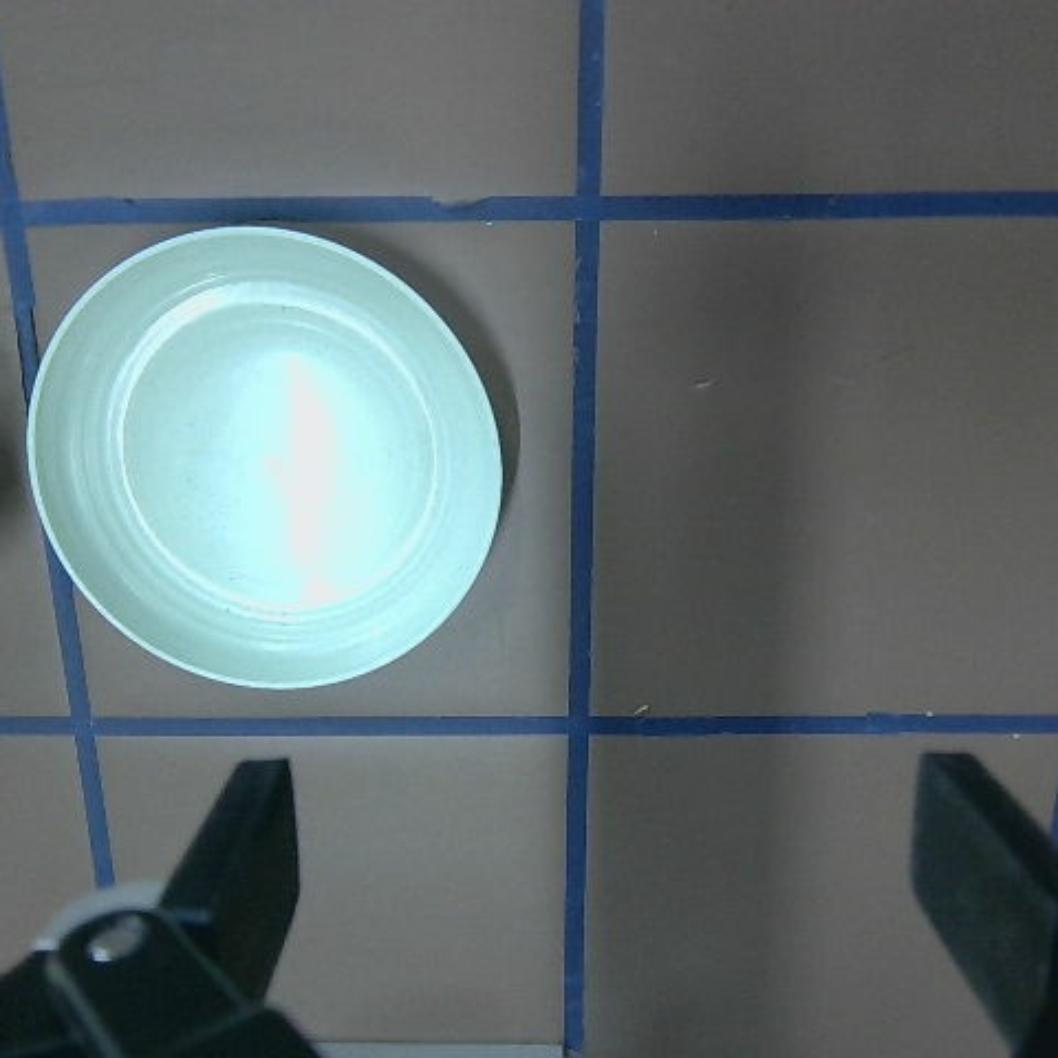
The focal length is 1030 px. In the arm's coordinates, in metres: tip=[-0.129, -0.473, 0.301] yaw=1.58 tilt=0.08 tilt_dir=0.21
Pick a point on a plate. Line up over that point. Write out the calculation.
Plate: at (263, 457)
Where the gripper would land: (559, 424)
Offset right in the image: about -0.129 m
Offset up in the image: about -0.012 m
Image right, in the arm's axes = (cos(yaw), sin(yaw)) = (cos(1.58), sin(1.58)) = (-0.009, 1.000)
Image up, in the arm's axes = (-sin(yaw), cos(yaw)) = (-1.000, -0.009)
Move = offset right * image right + offset up * image up = -0.129 * (-0.009, 1.000) + (-0.012) * (-1.000, -0.009) = (0.013, -0.129) m
Goal = tip + move = (-0.129, -0.473) + (0.013, -0.129) = (-0.116, -0.602) m
Length of the move = sqrt(0.013^2 + (-0.129)^2) = 0.130 m
Lined up already (within 0.02 m)? 0.130 >= 0.02, so no
